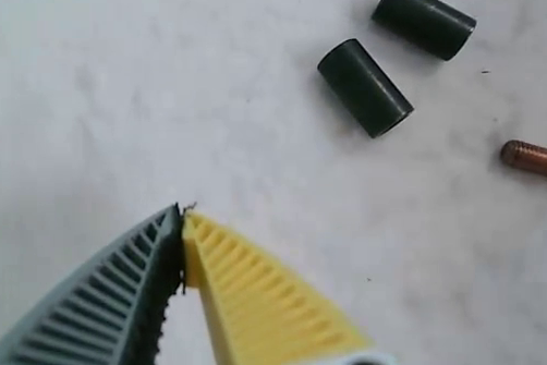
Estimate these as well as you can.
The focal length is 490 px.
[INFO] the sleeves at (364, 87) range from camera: 181 millimetres
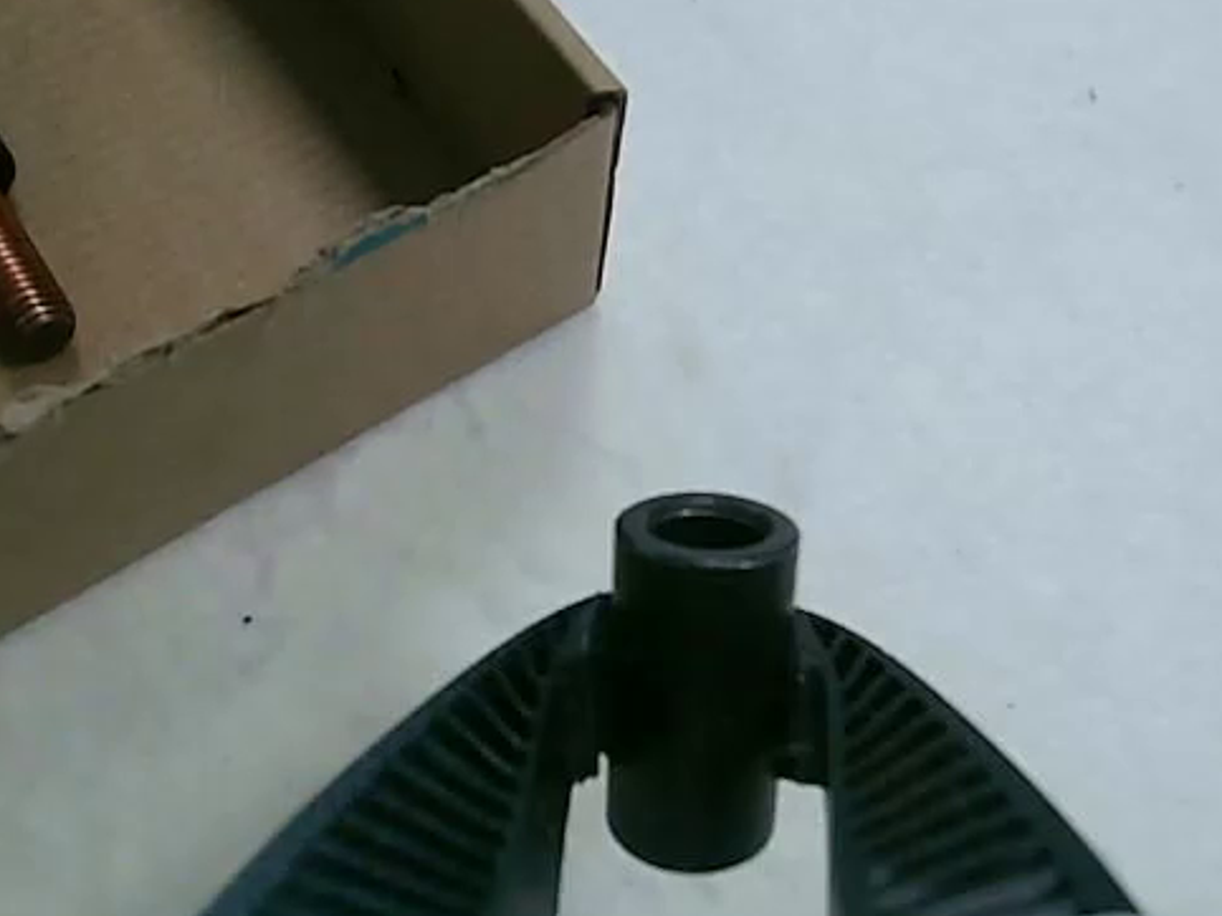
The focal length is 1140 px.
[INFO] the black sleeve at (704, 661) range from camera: 121 millimetres
